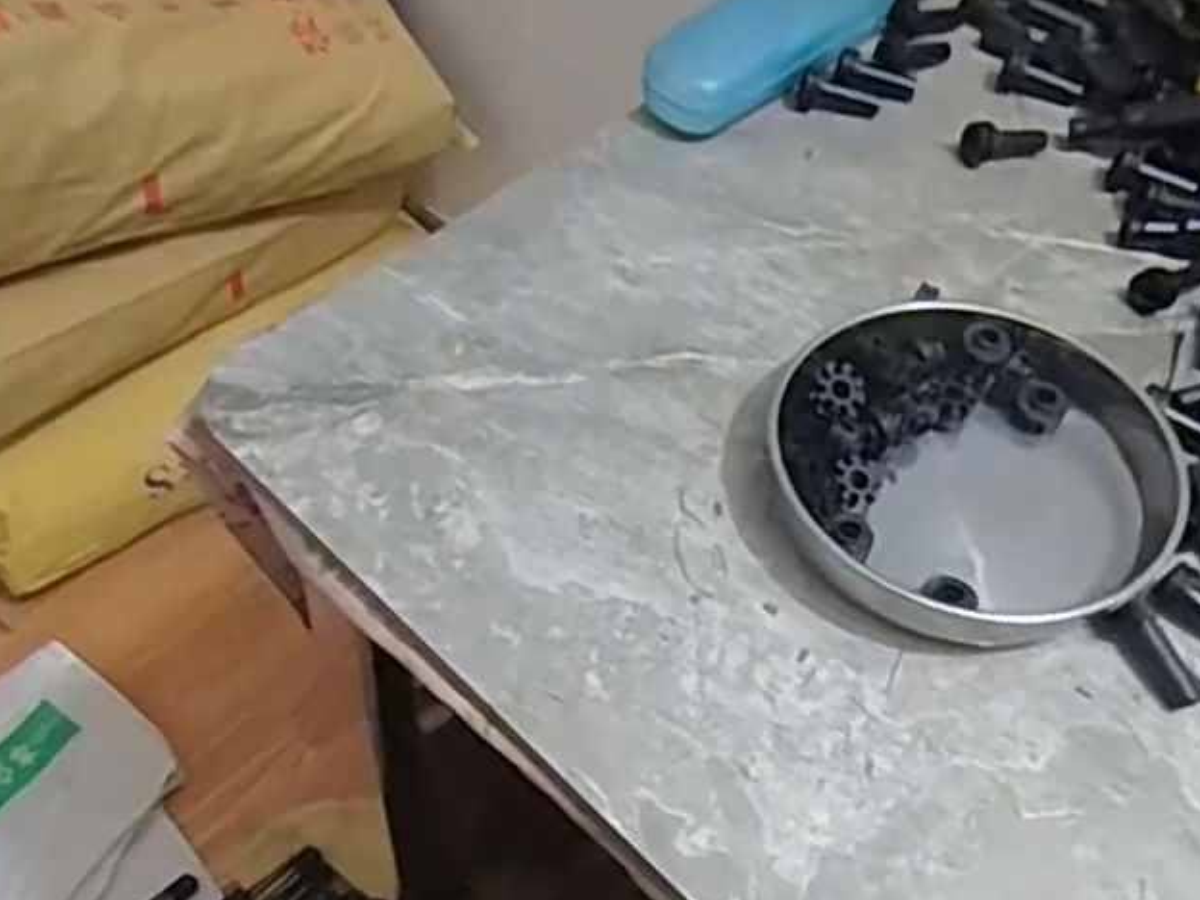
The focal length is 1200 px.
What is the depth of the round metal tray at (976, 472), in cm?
42.6
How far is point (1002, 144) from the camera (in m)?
0.532
